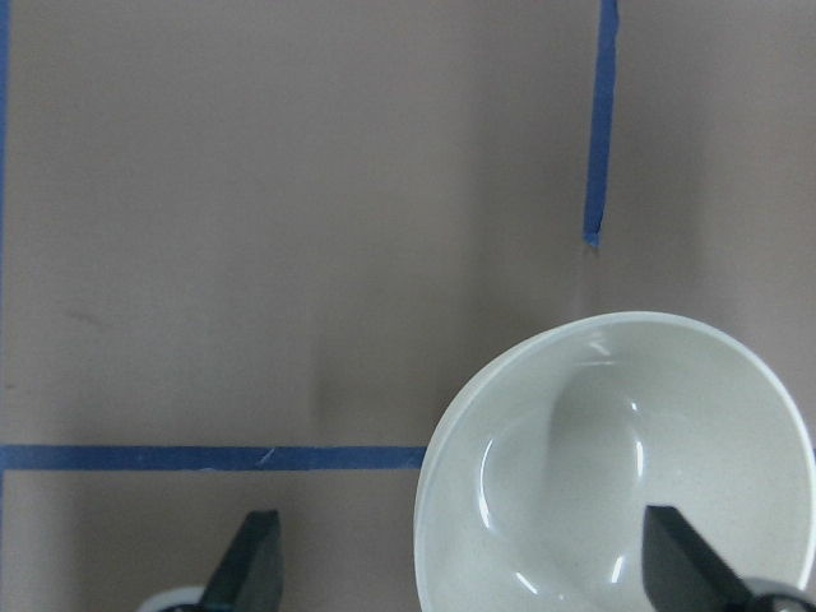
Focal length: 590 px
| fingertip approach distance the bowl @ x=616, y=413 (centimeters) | 12.3 |
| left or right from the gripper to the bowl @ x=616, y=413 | right |
